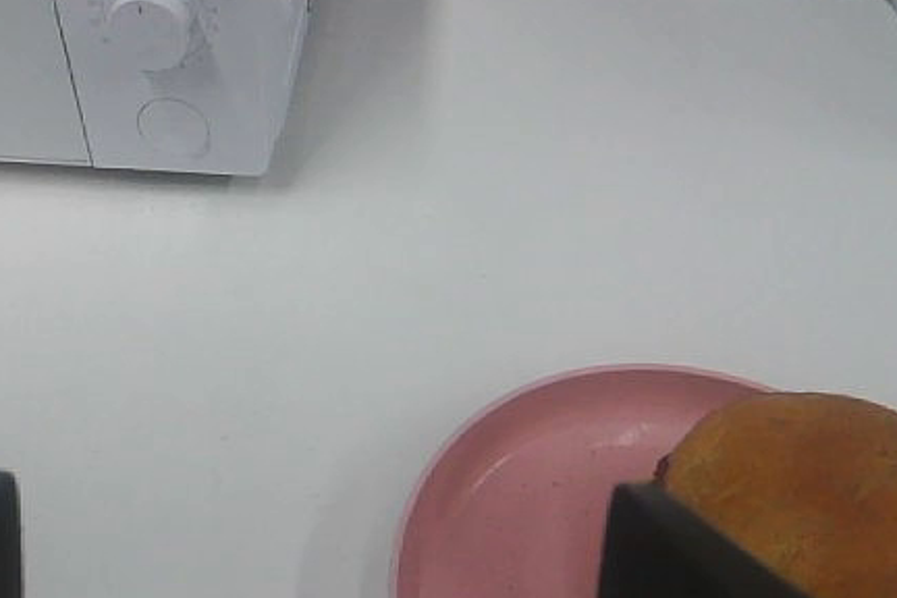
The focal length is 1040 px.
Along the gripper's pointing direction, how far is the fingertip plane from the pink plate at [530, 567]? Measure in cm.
Approximately 21.7 centimetres.
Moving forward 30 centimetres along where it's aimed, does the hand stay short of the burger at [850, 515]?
No.
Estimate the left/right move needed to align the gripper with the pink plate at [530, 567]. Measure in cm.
I'd say 8.2 centimetres right.
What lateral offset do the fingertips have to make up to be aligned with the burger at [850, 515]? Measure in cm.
Best guess: 15.2 centimetres right.
